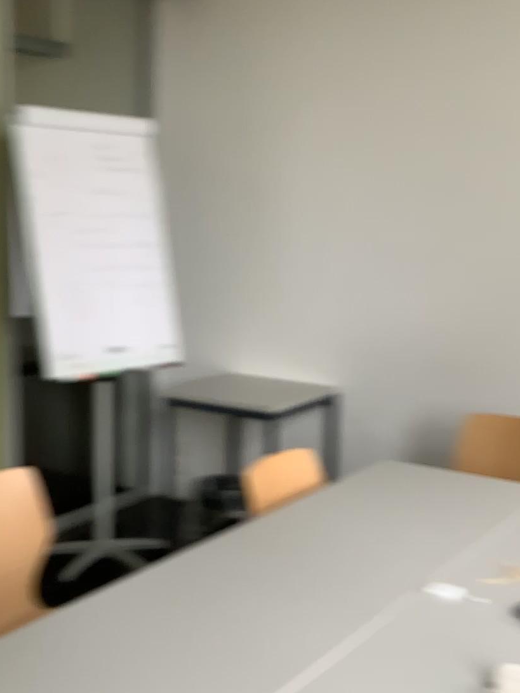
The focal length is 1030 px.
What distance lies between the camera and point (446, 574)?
2489mm

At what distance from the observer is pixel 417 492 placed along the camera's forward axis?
320cm

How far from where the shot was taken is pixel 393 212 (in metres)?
4.68

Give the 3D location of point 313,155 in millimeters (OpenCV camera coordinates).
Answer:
(250, -907, 4873)

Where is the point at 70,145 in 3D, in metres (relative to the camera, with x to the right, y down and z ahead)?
(-0.75, -0.79, 4.03)

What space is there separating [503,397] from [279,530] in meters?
2.02

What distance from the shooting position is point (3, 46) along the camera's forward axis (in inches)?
171

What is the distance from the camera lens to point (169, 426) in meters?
4.57

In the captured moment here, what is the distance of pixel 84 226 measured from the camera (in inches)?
160

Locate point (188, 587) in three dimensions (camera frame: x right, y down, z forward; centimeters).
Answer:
(-16, 55, 233)

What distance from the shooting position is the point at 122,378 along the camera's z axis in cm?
423

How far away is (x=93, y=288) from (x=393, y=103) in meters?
1.62

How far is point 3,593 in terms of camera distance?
110 inches

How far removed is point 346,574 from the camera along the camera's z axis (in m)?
2.46
